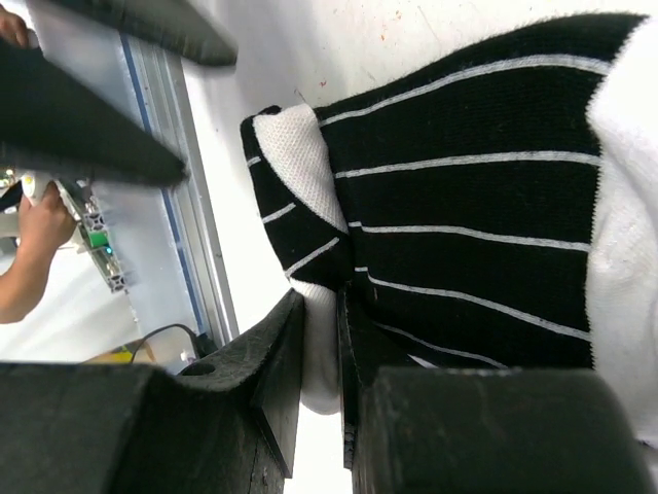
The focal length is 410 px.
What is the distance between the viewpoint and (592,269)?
0.073 metres

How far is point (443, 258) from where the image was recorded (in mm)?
102

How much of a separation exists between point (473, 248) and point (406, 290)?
0.027 metres

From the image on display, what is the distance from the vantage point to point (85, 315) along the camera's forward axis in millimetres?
1201

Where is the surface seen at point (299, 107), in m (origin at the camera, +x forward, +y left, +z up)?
(0.122, 0.011, 0.042)

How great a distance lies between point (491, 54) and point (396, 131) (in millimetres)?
30

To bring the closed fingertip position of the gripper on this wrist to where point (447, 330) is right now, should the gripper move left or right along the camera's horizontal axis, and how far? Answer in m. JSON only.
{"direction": "right", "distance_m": 0.035}

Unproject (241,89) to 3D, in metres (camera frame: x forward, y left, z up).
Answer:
(0.172, 0.041, 0.067)

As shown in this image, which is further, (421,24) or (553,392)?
(421,24)

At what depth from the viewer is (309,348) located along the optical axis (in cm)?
13.6

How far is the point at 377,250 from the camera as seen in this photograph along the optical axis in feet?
0.390

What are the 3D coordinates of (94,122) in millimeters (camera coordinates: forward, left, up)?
(103, 63, 32)

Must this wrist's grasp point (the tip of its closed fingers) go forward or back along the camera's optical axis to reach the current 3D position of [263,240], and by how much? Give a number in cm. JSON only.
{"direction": "forward", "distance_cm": 5.5}

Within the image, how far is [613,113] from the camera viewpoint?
60 millimetres

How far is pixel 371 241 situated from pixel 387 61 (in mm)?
49

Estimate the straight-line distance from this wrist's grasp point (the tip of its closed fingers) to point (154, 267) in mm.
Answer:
359

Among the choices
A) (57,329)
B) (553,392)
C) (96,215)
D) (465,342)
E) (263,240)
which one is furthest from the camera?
(57,329)

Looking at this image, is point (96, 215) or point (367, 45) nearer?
point (367, 45)

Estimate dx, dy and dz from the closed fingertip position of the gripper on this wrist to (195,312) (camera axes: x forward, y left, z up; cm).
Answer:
(20.1, 11.8, -4.0)

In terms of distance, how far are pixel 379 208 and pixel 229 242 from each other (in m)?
0.151

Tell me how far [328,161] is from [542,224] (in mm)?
66

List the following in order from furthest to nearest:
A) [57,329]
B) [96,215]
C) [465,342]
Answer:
[57,329], [96,215], [465,342]

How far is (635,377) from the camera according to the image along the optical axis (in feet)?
0.246

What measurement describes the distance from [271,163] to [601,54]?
83 millimetres

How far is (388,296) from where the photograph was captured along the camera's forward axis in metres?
0.122

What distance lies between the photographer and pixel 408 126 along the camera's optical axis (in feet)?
0.318

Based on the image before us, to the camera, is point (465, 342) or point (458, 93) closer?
point (458, 93)
